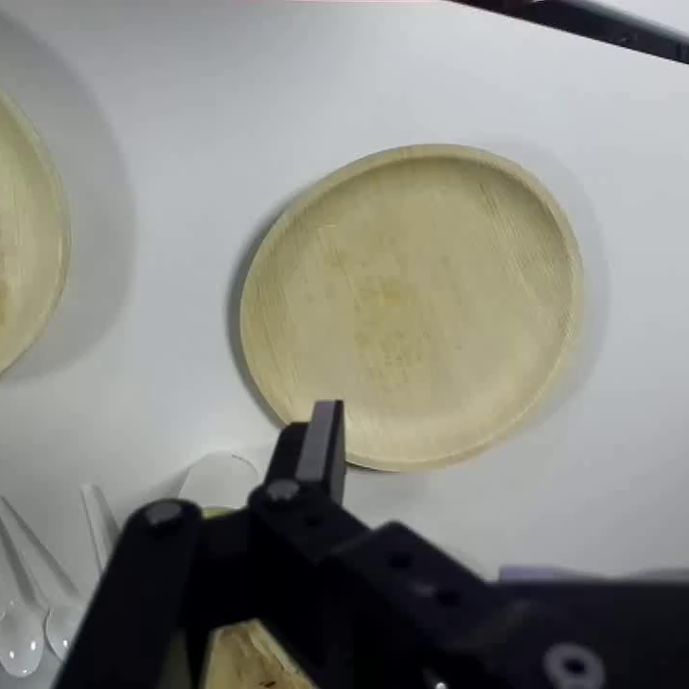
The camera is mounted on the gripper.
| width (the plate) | 25.7 cm |
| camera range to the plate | 48.8 cm |
